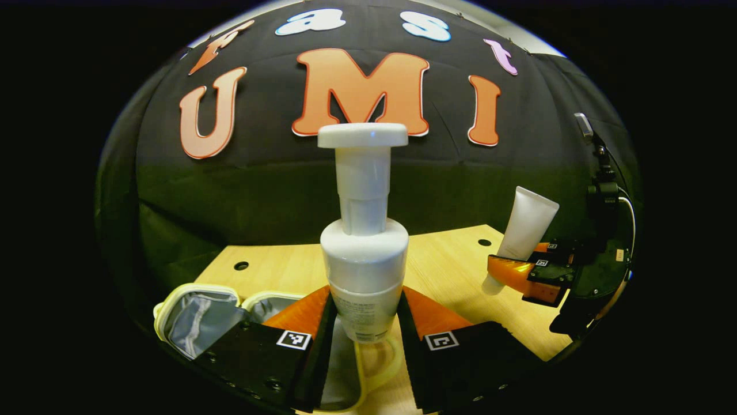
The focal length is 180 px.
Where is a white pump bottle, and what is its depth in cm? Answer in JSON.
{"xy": [364, 253], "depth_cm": 8.2}
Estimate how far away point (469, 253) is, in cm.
55.1
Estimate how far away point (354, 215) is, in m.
0.085
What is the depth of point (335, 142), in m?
0.069
